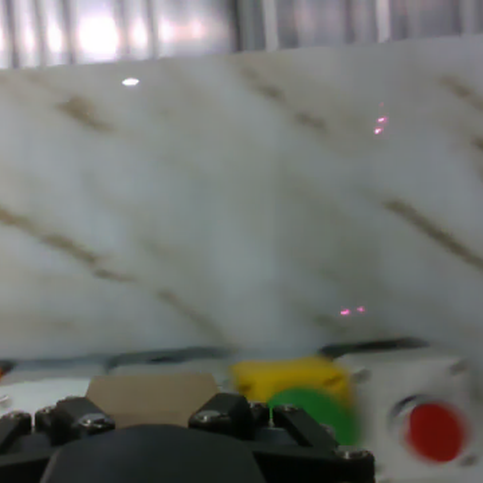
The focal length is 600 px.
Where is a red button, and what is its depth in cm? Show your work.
Position in the image: (434, 421)
Edges: (407, 429), (465, 435)
Size in the image = √((465 - 407)² + (435 - 429)²) = 58 px
Physical size ≈ 3.2 cm
Distance from the camera = focal length × physical size / size in the image = 600 × 3.2 / 58 = 33.1 cm
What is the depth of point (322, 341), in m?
0.433
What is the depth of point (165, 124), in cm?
43.0
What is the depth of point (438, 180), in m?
0.432
